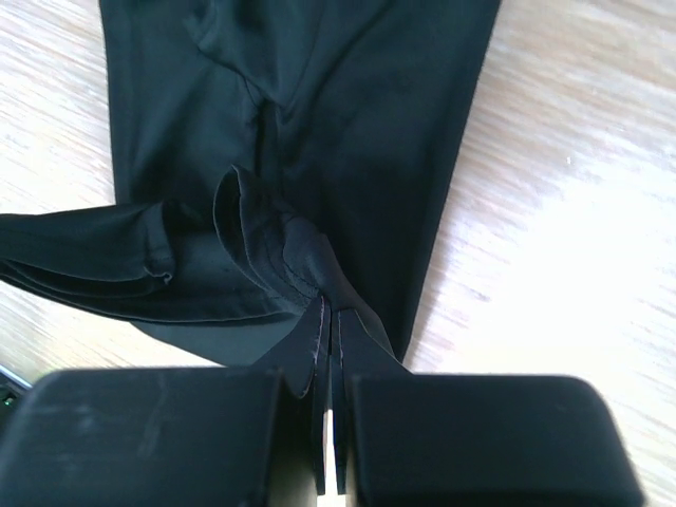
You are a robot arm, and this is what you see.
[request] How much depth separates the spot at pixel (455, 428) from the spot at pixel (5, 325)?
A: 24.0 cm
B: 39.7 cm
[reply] B
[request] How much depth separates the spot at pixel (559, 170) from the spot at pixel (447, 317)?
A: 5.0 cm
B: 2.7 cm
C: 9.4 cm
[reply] A
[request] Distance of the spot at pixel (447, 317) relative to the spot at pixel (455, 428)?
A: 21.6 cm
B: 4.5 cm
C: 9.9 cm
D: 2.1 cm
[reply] A
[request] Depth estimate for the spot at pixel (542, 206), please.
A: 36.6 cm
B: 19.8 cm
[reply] B
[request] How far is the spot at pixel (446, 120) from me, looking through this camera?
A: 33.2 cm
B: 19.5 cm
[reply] B
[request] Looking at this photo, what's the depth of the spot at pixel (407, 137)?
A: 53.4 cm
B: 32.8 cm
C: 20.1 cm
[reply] C
